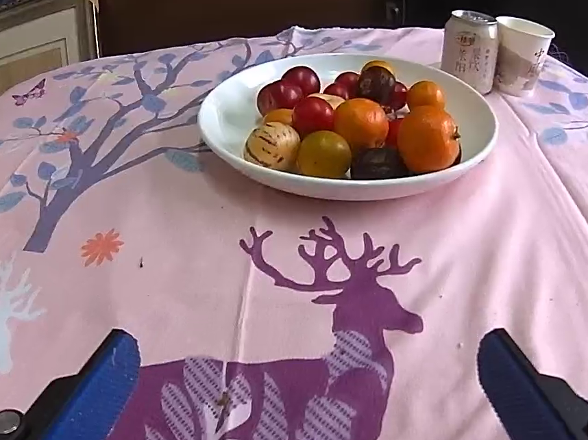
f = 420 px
### In a left-right mirrored copy of the photo, which side of the striped yellow melon located at (271,142) is the drink can located at (470,50) on, left or right?
left

### Suppose the drink can located at (470,50) gets carried past the striped yellow melon located at (271,142) to its far side. Would it go left or right across the image?
left

### If this photo were placed immediately to the left of another photo, would the paper cup located at (523,55) be closer to the join than to this photo's outer edge?
yes

